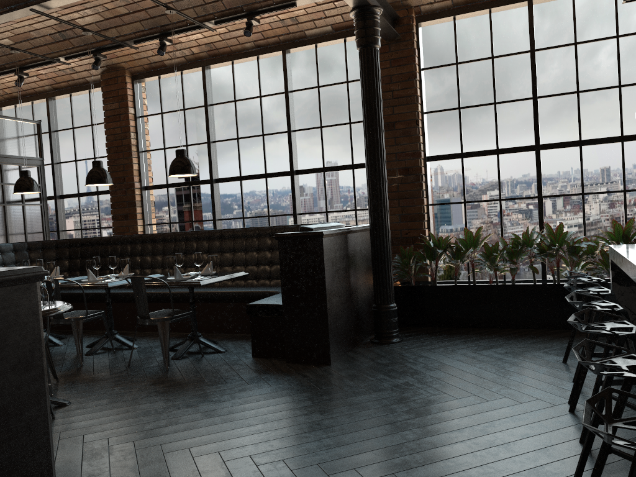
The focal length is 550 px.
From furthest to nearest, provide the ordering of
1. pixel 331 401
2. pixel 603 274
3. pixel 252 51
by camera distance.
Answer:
pixel 252 51
pixel 603 274
pixel 331 401

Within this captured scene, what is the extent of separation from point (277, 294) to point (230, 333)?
0.83 metres

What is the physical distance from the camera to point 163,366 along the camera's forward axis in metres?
5.05

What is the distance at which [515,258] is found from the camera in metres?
5.67

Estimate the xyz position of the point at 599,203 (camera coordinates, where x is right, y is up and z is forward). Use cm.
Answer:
(295, 37, 579)

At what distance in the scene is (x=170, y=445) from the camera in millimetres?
3211

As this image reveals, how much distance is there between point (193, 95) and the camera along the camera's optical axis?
25.2ft

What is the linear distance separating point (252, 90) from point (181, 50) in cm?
111

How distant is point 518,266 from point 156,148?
5197 millimetres

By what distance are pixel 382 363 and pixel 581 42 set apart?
3966 mm

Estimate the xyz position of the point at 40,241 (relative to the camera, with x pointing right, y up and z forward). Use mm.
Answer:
(-3952, -49, 7850)

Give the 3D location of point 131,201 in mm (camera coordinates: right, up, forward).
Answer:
(-2705, 536, 7982)

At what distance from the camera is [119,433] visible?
3.45 m

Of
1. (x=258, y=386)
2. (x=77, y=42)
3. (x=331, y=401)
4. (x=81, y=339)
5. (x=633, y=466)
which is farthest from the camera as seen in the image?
(x=77, y=42)

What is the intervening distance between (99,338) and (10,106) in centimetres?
479

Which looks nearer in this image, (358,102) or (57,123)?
(358,102)

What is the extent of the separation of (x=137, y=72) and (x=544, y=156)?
562 cm

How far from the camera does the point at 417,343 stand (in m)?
5.31

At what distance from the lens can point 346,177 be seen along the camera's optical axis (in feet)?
22.6

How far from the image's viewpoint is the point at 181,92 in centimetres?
776

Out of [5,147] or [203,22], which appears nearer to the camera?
[203,22]

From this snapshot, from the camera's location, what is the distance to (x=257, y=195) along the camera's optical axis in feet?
24.2
